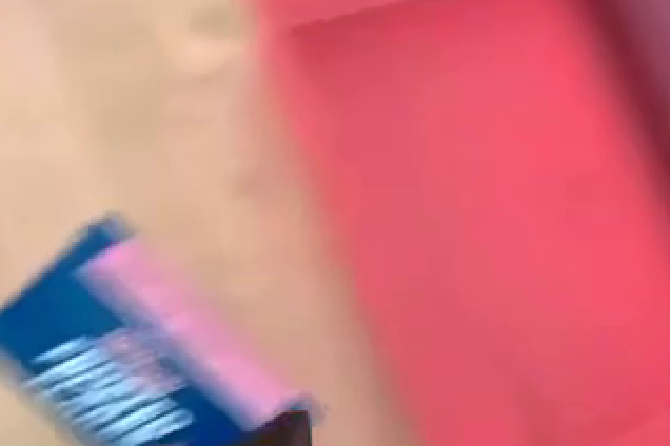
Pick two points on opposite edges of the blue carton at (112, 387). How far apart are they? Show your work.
True size ≈ 6.2 cm
Opposite edges: (69, 430), (189, 312)
Size in pixels = √((189 − 69)² + (430 − 312)²) = 168 px
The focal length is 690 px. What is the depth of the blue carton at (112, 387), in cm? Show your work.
Depth = focal length × true size / size in pixels = 690 × 6.2 / 168 = 25.5 cm
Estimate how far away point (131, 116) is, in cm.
28.2
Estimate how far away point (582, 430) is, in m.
0.316
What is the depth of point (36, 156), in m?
0.270
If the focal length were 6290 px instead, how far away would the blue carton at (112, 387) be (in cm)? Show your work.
Depth = focal length × true size / size in pixels = 6290 × 6.2 / 168 = 232.1 cm
